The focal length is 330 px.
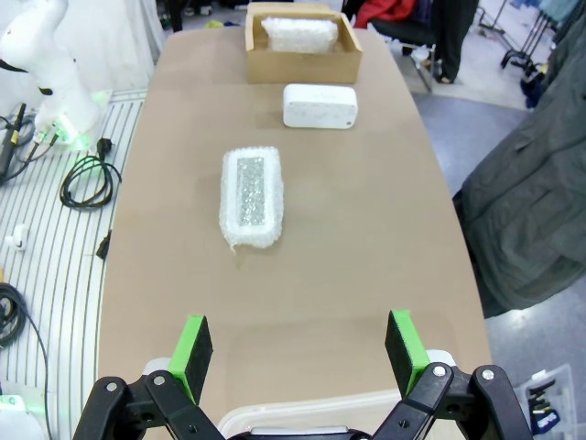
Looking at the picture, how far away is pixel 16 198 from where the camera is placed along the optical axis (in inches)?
26.07

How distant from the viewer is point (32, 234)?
0.621 m

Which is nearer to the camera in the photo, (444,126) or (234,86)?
(234,86)

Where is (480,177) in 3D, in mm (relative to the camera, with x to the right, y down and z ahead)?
(410, -109, 652)

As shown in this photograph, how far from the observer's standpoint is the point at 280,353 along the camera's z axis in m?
0.431

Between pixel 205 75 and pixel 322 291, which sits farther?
pixel 205 75

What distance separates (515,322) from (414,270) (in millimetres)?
1392

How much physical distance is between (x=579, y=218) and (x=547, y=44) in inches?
170.61

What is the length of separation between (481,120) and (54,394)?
2.671 metres

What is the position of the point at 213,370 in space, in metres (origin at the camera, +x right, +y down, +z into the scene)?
(-0.108, 0.194, 0.413)

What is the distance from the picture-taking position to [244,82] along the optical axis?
2.238 ft

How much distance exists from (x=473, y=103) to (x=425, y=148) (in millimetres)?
2048

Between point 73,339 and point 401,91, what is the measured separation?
884 millimetres

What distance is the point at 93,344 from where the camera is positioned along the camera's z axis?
1.734 ft

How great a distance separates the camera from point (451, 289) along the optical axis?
0.488m

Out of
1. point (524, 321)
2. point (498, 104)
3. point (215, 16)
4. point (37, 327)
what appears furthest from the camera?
point (215, 16)

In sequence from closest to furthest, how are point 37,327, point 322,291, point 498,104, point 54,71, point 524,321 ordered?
point 322,291 → point 37,327 → point 54,71 → point 524,321 → point 498,104

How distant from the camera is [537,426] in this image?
106.9 centimetres

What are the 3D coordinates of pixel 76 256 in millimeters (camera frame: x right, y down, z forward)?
(-464, 63, 608)

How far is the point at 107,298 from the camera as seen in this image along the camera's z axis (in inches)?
17.56

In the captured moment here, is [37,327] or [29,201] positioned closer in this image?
[37,327]

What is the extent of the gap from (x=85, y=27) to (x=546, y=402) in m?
2.976

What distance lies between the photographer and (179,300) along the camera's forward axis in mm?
456
